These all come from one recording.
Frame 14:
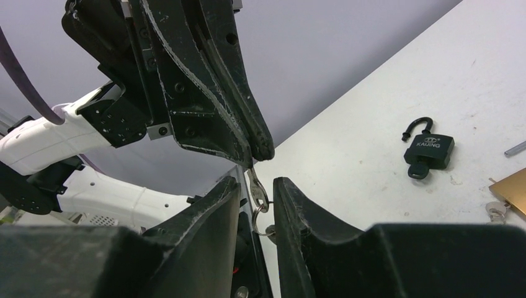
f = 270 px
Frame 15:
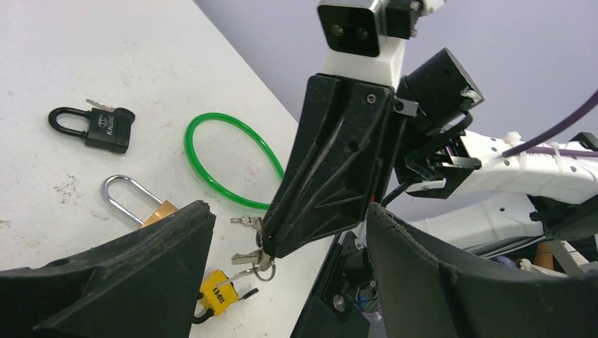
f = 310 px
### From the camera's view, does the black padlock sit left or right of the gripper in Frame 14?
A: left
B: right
B

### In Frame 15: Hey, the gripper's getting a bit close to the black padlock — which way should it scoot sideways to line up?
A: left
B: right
A

